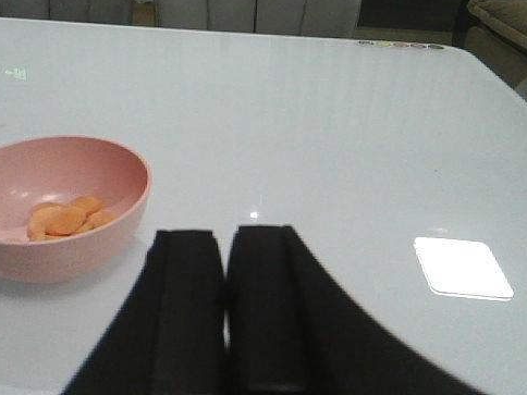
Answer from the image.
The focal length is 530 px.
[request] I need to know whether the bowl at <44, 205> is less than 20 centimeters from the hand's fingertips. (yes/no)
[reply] No.
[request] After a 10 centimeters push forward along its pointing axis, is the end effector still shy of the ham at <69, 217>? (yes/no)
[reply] Yes.
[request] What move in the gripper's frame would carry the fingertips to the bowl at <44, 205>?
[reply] Left: 13.0 centimeters, down: 12.7 centimeters, forward: 25.2 centimeters.
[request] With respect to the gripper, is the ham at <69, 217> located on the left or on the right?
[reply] left
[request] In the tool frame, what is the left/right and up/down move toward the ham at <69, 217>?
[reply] Left: 10.7 centimeters, down: 12.8 centimeters.
